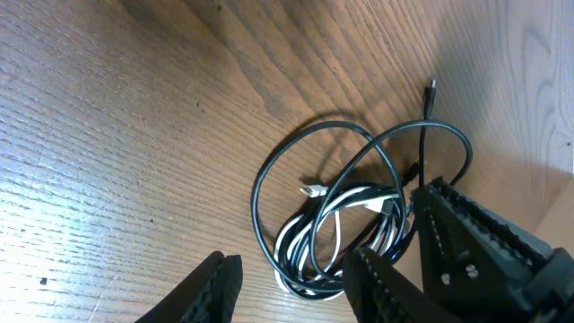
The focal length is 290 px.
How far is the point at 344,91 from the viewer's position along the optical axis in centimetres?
20.7

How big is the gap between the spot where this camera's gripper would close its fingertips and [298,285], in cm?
15.5

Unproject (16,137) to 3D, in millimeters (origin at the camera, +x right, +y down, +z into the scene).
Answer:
(-110, -10, 117)

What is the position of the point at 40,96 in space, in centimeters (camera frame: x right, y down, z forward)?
(-10.0, -2.6, 11.6)

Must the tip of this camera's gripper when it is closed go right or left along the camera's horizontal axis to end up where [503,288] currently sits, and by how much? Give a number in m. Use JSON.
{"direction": "right", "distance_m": 0.116}

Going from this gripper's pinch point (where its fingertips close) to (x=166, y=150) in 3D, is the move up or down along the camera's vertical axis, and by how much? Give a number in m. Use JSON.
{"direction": "up", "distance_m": 0.040}

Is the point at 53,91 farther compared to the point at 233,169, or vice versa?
the point at 233,169

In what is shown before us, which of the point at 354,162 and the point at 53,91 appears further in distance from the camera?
the point at 354,162

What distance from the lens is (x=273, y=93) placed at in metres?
0.18

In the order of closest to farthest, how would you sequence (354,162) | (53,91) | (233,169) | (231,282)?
(231,282) < (53,91) < (233,169) < (354,162)

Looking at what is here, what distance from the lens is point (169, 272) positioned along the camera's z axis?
182 mm

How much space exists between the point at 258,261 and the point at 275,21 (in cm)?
16.7

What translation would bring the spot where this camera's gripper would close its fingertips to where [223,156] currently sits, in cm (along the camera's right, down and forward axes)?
(-3.8, -3.7, 7.7)

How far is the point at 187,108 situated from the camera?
150 millimetres

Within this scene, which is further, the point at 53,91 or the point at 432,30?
the point at 432,30

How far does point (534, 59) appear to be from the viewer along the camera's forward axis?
14.54 inches

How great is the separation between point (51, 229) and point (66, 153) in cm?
3.9

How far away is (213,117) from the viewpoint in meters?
0.16

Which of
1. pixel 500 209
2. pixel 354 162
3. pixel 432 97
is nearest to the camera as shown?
pixel 354 162

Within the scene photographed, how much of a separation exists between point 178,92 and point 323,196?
5.12 inches

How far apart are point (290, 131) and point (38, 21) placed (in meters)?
0.13

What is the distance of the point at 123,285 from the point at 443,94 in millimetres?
304

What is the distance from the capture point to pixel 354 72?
0.20m

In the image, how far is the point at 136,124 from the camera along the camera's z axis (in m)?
0.14

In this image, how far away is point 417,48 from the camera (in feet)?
0.77

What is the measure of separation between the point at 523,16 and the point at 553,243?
0.71 metres

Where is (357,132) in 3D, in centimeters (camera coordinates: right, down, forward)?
(5.3, -2.3, 22.7)
